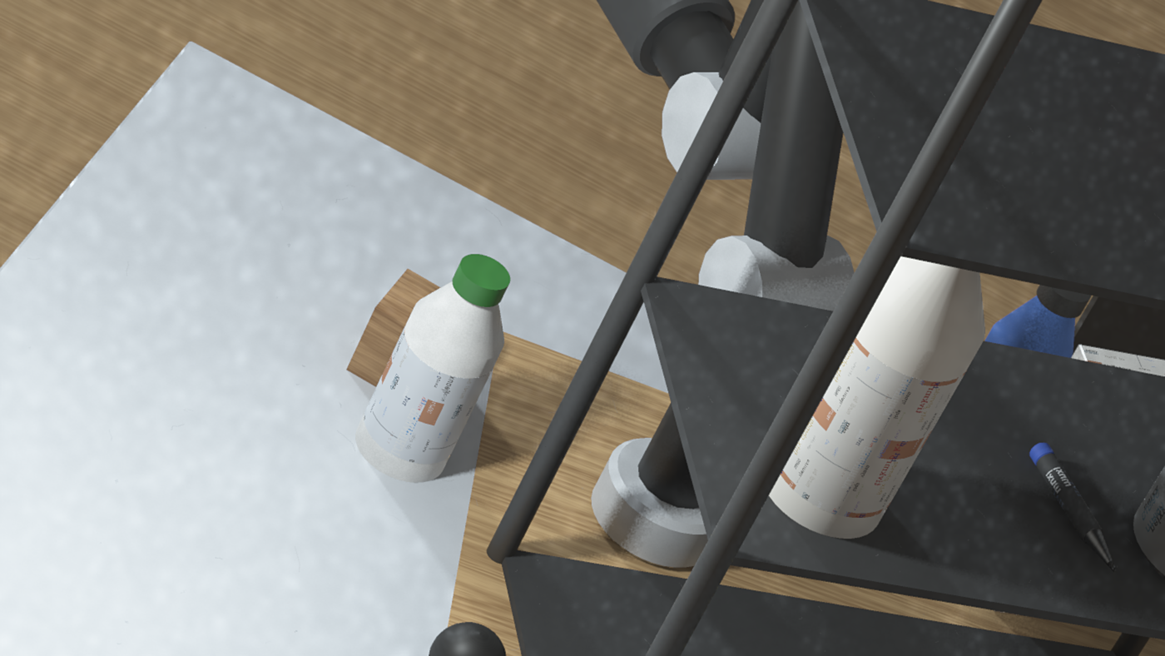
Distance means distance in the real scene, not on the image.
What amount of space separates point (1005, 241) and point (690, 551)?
18.08 inches

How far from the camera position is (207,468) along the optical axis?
2448mm

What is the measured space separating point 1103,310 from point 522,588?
162.1 centimetres

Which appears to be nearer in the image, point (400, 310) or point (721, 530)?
point (721, 530)

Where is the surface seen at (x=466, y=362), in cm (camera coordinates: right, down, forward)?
(-6.5, 1.9, 245.3)

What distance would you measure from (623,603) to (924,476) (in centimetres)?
24.1

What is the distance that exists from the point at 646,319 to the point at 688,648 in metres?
0.301

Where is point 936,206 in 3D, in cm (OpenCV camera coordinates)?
(17.1, -5.9, 212.6)

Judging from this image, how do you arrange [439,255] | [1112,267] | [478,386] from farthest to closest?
[439,255] → [478,386] → [1112,267]

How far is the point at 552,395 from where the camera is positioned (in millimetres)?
2618

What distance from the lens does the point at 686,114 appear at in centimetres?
247.5

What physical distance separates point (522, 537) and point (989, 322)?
2103 millimetres

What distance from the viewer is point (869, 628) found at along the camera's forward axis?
2555mm

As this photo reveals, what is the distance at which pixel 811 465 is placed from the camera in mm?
2231

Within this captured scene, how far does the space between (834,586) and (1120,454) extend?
0.798 feet

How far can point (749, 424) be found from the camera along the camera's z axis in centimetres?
229.8

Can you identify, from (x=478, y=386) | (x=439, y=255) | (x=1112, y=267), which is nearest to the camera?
(x=1112, y=267)

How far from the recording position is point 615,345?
93.88 inches

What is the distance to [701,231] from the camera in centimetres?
444.9

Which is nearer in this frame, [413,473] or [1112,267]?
[1112,267]

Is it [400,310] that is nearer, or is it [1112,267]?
[1112,267]

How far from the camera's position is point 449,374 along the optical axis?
245.7cm

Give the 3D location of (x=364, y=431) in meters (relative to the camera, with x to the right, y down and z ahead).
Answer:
(-0.125, 0.059, 2.506)
